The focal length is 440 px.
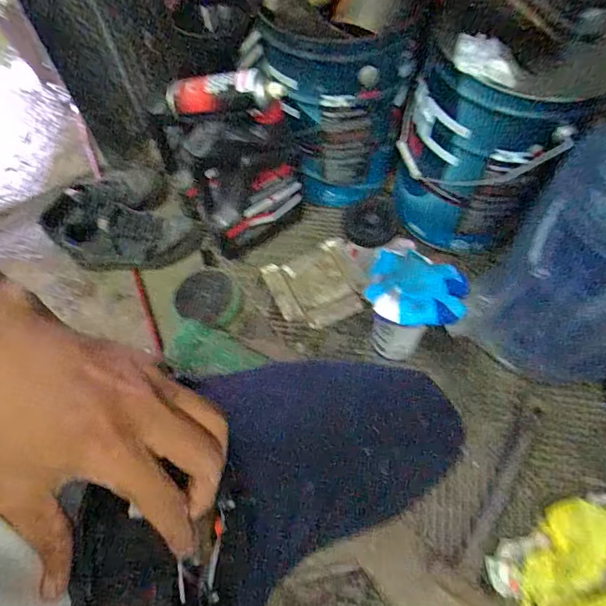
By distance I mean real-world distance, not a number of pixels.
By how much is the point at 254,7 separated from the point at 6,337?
0.714 m

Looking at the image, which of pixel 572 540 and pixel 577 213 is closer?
pixel 577 213

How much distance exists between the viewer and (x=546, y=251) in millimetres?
578

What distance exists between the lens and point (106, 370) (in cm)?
23.7

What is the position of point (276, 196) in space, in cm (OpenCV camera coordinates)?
(-5.2, -20.7, 86.2)

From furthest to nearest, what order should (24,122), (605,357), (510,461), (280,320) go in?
(24,122) → (280,320) → (510,461) → (605,357)

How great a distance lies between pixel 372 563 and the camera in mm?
666

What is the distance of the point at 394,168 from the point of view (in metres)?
0.899

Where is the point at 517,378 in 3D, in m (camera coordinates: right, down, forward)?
(0.377, 0.132, 0.778)

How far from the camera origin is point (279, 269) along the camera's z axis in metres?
0.913

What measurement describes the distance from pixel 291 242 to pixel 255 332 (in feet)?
0.716

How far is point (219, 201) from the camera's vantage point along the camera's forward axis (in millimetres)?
856

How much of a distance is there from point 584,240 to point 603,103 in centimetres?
20.6

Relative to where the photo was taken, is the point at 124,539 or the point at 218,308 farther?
the point at 218,308

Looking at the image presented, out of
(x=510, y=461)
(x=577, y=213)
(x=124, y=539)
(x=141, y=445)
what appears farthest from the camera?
(x=510, y=461)

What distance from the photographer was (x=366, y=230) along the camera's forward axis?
3.202 feet

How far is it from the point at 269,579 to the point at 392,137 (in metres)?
0.759

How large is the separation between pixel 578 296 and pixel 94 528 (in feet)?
1.948

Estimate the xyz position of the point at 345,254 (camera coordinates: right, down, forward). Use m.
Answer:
(0.090, -0.102, 0.926)

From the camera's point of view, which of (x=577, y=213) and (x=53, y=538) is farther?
(x=577, y=213)

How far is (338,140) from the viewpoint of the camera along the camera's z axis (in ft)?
2.754

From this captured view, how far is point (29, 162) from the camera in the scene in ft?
3.732

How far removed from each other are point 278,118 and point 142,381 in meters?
0.673
